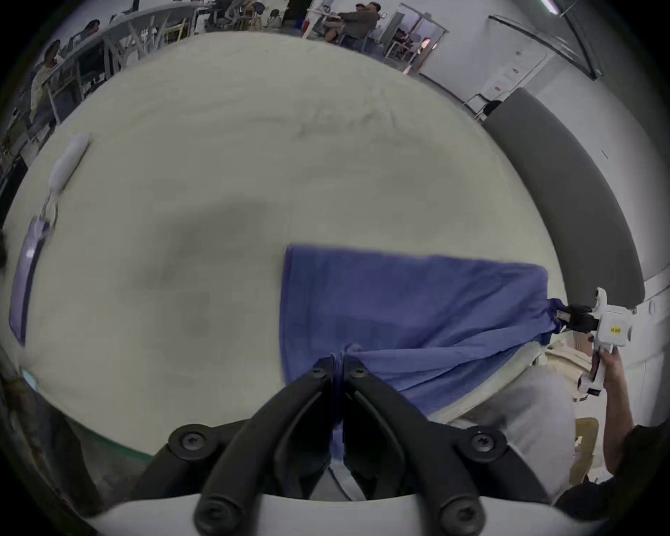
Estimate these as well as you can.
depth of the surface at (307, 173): 209 mm
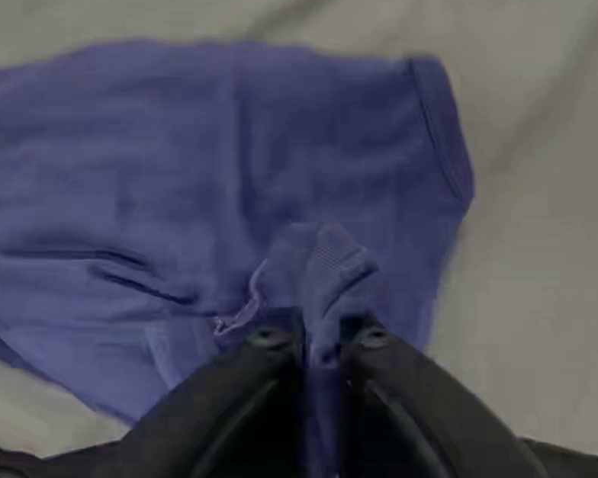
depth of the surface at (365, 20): 200 mm
